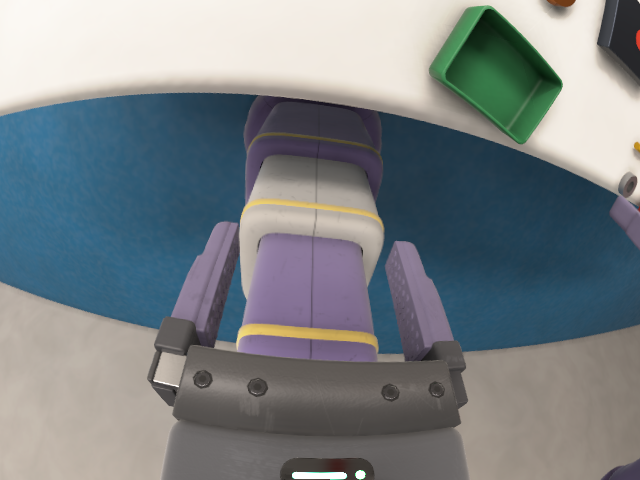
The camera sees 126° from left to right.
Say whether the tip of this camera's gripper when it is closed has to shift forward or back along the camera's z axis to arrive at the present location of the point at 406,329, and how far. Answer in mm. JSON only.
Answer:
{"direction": "back", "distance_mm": 28}

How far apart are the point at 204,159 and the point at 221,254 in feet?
3.477

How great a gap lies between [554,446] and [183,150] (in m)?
3.095

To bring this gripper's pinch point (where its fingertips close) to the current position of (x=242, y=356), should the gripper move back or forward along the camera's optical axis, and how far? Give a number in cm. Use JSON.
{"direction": "back", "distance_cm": 6.6}

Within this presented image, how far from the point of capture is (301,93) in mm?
235

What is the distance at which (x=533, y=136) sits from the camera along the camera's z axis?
0.240 m

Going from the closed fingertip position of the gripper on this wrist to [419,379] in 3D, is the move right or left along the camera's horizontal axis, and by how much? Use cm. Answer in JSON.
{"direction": "right", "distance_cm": 2.7}

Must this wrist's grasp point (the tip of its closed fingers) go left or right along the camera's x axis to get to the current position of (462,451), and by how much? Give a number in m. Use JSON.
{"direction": "right", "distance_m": 0.035}

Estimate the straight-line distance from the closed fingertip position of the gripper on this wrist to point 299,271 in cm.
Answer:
20.1

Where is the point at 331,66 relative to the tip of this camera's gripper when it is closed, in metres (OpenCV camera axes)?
(0.011, -0.146, 0.081)

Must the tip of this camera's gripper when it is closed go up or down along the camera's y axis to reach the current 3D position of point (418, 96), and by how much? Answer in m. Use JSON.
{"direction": "up", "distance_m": 0.130}

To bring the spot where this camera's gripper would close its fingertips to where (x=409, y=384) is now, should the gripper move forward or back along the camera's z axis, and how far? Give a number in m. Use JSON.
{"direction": "back", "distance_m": 0.066}

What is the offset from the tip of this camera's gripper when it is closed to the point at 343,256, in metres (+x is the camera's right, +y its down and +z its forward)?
(0.031, 0.018, 0.228)

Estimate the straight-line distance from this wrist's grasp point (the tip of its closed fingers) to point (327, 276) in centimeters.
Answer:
20.2

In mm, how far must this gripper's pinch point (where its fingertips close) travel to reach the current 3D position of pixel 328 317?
171

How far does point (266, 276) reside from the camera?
316 millimetres

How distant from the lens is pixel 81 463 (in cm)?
93.4

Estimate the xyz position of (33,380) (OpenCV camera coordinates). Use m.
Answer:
(-2.064, 1.012, 1.178)

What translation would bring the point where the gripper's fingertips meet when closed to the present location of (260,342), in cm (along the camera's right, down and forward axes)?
(-5.3, 9.1, 12.1)

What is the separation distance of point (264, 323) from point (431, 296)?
0.200 meters
